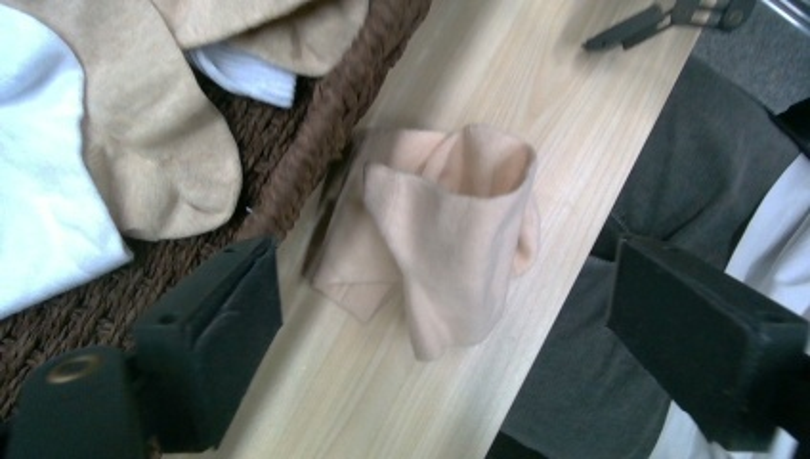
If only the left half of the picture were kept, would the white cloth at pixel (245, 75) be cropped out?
no
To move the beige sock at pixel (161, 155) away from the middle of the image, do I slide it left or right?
left
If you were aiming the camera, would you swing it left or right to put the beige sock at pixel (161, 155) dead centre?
left
